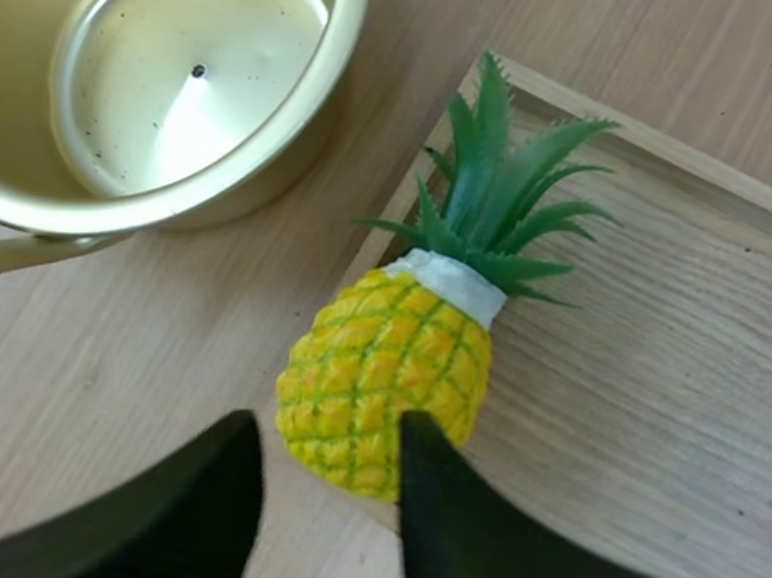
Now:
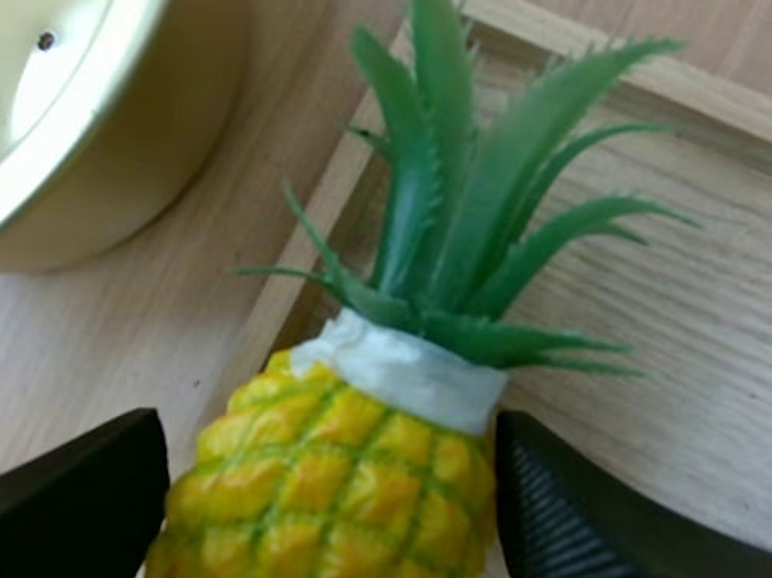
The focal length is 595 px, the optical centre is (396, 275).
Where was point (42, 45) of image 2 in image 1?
[194, 73]
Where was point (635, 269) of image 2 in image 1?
[601, 247]
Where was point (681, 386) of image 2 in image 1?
[627, 321]
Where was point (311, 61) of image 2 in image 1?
[390, 100]
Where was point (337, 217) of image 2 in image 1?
[415, 200]
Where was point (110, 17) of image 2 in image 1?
[319, 69]
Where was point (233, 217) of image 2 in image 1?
[330, 201]
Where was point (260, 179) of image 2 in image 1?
[351, 176]
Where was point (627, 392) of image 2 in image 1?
[593, 324]
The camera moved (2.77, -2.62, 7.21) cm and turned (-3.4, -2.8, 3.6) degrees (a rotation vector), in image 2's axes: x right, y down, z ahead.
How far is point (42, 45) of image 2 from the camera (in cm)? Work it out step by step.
Same point in image 1: (194, 73)
Lens distortion: small
With the camera's turn undone = (194, 73) rotated by (3.4, 2.8, -3.6) degrees = (209, 49)
Parallax in x = 209 - 42 = 167 px
Pixels from centre = 209 - 396 = -187 px
Depth = (focal length * move right - pixels from centre * move ahead) / parallax = (595 * 2.77 - (-187) * 7.21) / 167 = (1648.15 - (-1348.27)) / 167 = 2996.42 / 167 = 17.9 cm
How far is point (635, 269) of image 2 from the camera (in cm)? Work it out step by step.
Same point in image 1: (601, 247)
Lens distortion: small
With the camera's turn undone = (601, 247) rotated by (3.4, 2.8, -3.6) degrees = (632, 197)
Parallax in y = 197 - 269 = -72 px
Pixels from centre = 197 - 275 = -78 px
Depth = (focal length * move down - pixels from centre * move ahead) / parallax = (595 * (-2.62) - (-78) * 7.21) / (-72) = (-1558.9 - (-562.38)) / (-72) = -996.52 / (-72) = 13.8 cm
